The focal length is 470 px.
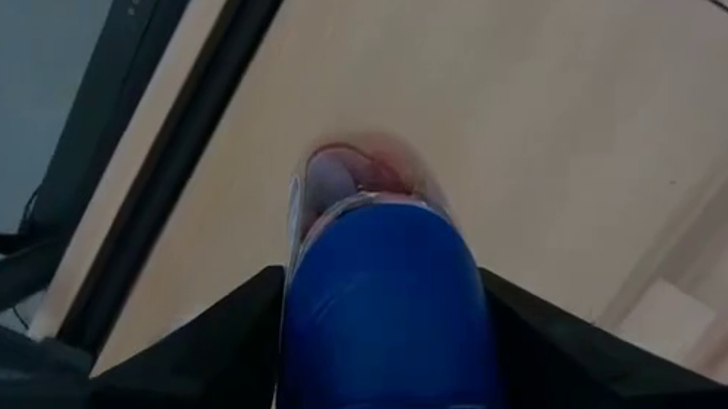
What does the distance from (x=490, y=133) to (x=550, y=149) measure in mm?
27

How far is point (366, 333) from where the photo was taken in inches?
3.00

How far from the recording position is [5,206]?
112.8 cm

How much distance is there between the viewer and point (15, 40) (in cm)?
105.2

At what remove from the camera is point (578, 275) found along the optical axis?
222mm

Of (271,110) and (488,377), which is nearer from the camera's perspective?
(488,377)

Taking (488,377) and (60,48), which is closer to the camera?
(488,377)

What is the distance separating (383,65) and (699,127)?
138mm

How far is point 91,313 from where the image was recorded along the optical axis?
0.246 metres

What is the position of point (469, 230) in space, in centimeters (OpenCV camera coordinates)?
(4.7, 1.2, 21.6)

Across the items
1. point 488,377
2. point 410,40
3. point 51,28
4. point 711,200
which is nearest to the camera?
point 488,377

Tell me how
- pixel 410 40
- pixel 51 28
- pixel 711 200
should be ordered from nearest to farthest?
pixel 410 40 < pixel 711 200 < pixel 51 28

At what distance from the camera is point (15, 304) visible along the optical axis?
26.3 cm

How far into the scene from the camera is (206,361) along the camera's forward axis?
62mm

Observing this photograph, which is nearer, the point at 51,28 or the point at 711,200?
the point at 711,200

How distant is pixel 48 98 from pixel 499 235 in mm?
1213

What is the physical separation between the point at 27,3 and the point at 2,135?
0.316 m

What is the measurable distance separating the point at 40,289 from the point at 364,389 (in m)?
0.280

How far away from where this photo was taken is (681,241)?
0.874 feet

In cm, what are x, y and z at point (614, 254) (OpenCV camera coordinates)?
(11.4, 2.3, 22.0)

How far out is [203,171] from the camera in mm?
206

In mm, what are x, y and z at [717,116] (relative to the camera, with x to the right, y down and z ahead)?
(150, -38, 209)

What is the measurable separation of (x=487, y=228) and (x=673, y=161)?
84 millimetres
